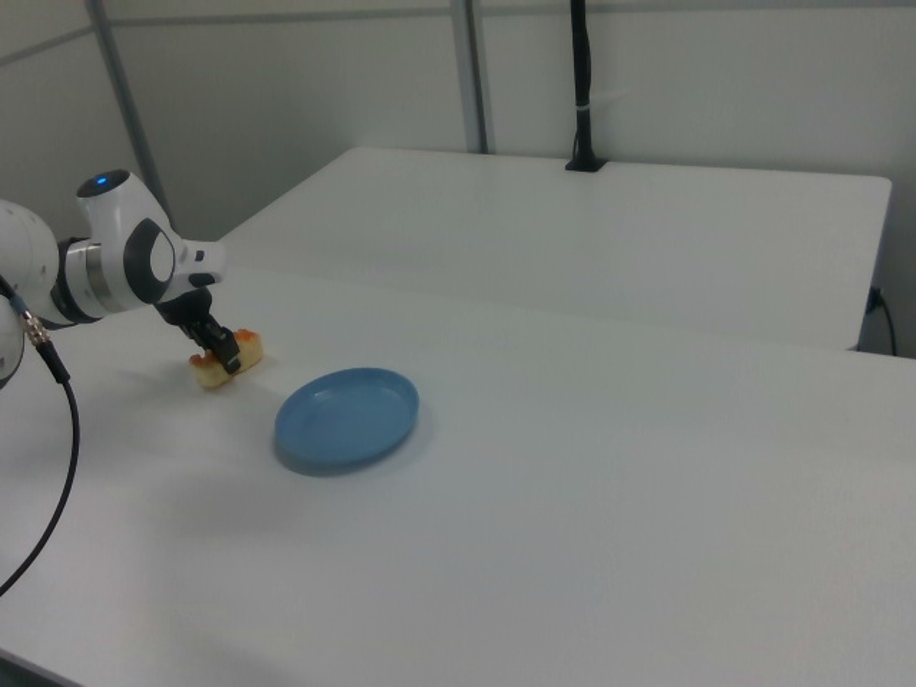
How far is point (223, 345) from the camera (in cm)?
125.0
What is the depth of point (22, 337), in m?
0.711
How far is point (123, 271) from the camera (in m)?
1.037
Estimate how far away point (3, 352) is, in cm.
68.4
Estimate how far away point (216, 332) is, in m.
1.243
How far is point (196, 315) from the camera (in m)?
1.228
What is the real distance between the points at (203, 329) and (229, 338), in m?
0.038
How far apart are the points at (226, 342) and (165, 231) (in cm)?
19.2
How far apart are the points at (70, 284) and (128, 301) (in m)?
0.068
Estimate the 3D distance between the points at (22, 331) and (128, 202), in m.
0.403
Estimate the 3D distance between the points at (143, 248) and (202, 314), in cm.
19.3
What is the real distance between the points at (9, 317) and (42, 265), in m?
0.160
